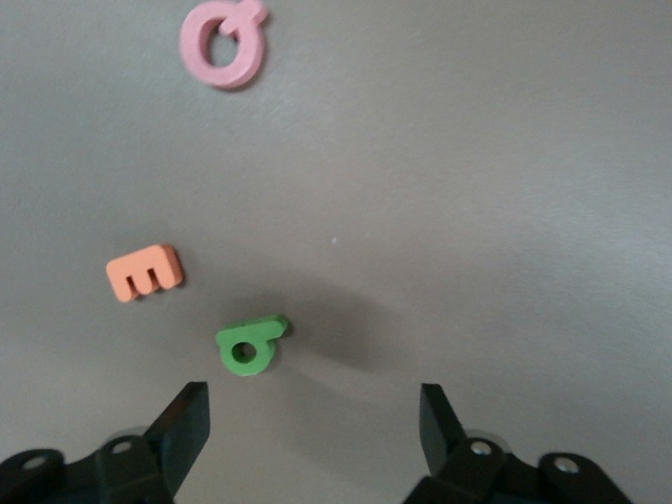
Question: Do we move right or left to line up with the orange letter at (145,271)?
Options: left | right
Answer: left

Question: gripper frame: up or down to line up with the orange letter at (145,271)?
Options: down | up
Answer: up

